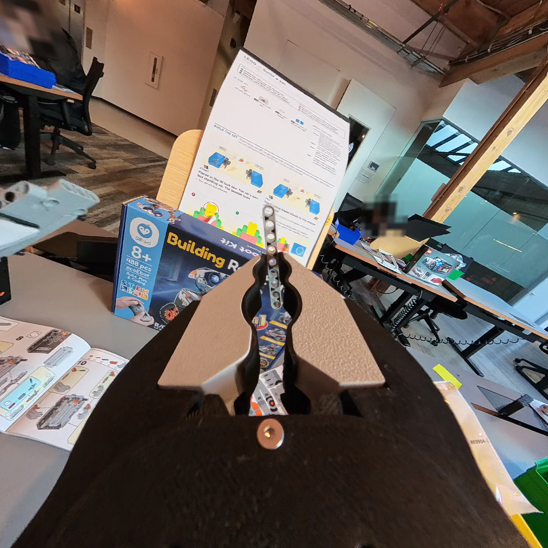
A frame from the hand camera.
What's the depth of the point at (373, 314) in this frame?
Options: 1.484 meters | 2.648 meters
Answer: 2.648 meters
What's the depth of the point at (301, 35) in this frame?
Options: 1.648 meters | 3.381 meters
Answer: 3.381 meters
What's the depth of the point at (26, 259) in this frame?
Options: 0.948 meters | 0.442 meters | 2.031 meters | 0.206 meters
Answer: 0.442 meters
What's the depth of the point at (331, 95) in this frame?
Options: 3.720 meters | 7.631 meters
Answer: 3.720 meters
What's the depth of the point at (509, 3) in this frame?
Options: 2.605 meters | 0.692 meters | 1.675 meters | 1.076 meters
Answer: 2.605 meters
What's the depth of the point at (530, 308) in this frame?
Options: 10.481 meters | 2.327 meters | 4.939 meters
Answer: 4.939 meters
